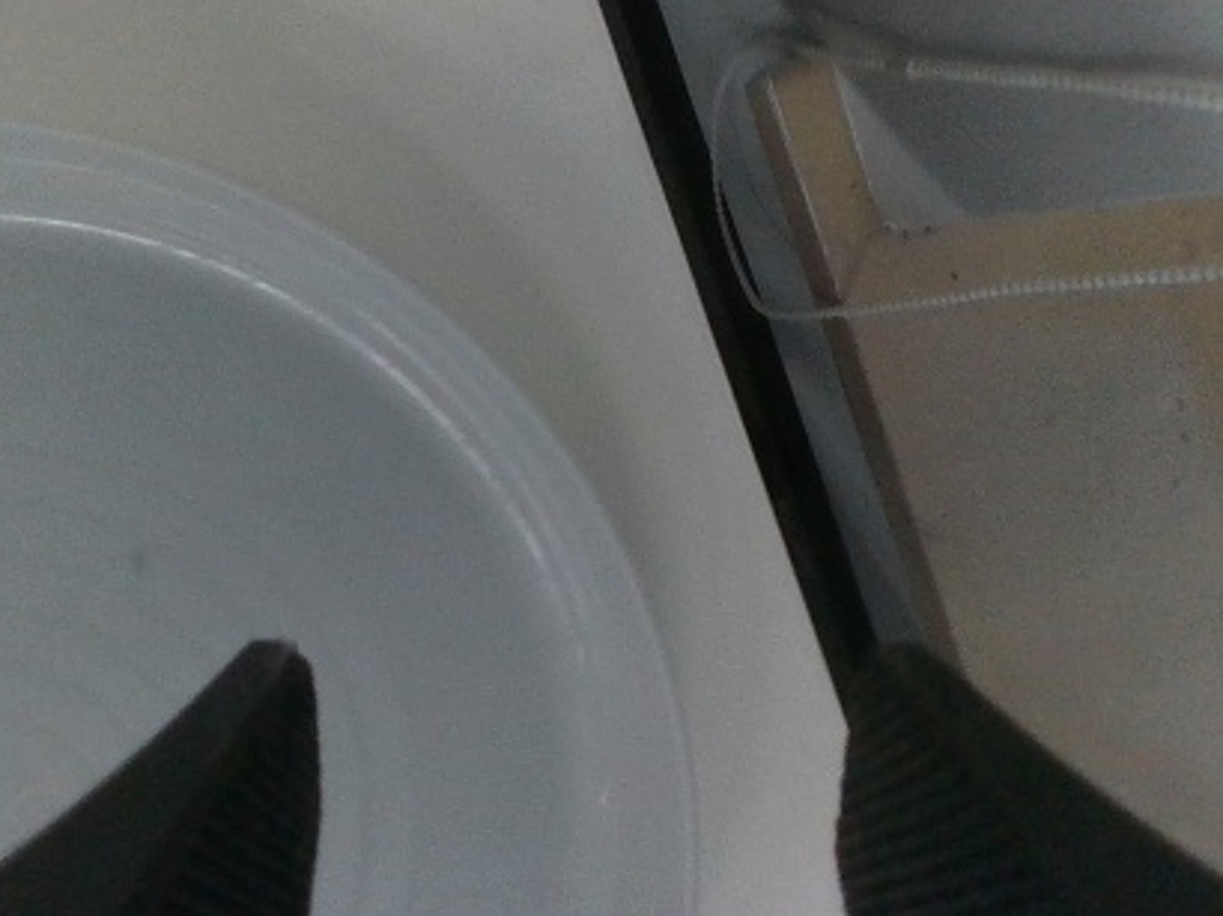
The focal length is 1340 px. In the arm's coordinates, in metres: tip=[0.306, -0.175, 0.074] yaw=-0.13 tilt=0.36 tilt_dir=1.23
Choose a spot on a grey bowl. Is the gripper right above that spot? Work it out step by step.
Grey bowl: at (10, 559)
Where the gripper would land: (521, 622)
Offset right in the picture ≈ -0.068 m
Offset up in the picture ≈ 0.009 m
Picture right, in the arm's axes = (cos(yaw), sin(yaw)) = (cos(-0.13), sin(-0.13)) = (0.992, -0.130)
Picture up, in the arm's axes = (-sin(yaw), cos(yaw)) = (0.130, 0.992)
Move = offset right * picture right + offset up * picture up = -0.068 * (0.992, -0.130) + 0.009 * (0.130, 0.992) = (-0.066, 0.018) m
Target = tip + move = (0.306, -0.175) + (-0.066, 0.018) = (0.240, -0.157) m
Distance to move = sqrt((-0.066)^2 + 0.018^2) = 0.068 m
Lined up (within 0.02 m)? 0.068 >= 0.02, so no
